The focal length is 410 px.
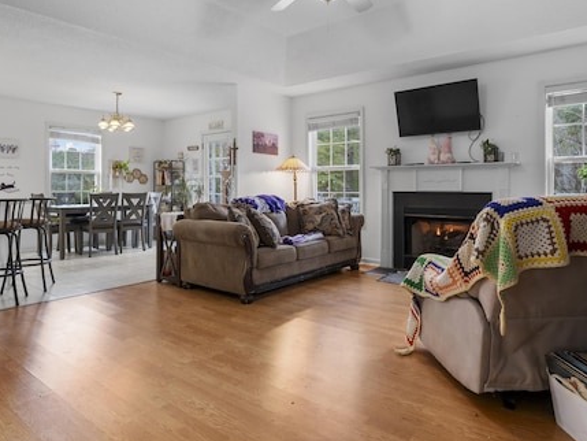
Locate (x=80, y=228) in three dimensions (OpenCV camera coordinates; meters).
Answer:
(-3.30, 0.11, 6.38)

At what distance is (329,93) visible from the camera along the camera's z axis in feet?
19.4

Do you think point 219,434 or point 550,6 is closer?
point 219,434

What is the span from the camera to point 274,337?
2.89 m

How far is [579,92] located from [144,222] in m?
6.21

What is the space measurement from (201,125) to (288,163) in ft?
9.26

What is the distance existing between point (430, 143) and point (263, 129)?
2.30 meters

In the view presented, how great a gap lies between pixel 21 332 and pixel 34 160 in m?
4.84

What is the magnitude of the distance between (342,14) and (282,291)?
10.2 feet

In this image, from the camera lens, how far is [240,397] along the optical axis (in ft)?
6.81

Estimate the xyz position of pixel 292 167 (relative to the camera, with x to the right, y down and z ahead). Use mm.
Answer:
(-21, -749, 5766)

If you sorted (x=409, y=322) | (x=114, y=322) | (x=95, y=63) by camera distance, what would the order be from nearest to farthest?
(x=409, y=322), (x=114, y=322), (x=95, y=63)

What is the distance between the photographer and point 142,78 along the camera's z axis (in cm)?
550

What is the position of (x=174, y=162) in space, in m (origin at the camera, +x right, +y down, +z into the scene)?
(-2.40, -1.18, 8.23)

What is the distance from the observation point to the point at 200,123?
25.7ft

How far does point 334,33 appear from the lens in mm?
4845

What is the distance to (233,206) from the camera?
424 cm

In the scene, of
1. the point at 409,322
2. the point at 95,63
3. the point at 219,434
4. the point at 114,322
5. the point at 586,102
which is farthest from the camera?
the point at 95,63

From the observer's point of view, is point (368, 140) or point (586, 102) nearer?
point (586, 102)

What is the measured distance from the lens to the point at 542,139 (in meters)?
4.27

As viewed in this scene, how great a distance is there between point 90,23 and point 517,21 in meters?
3.96

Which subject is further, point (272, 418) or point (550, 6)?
point (550, 6)

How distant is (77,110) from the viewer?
7.31 metres
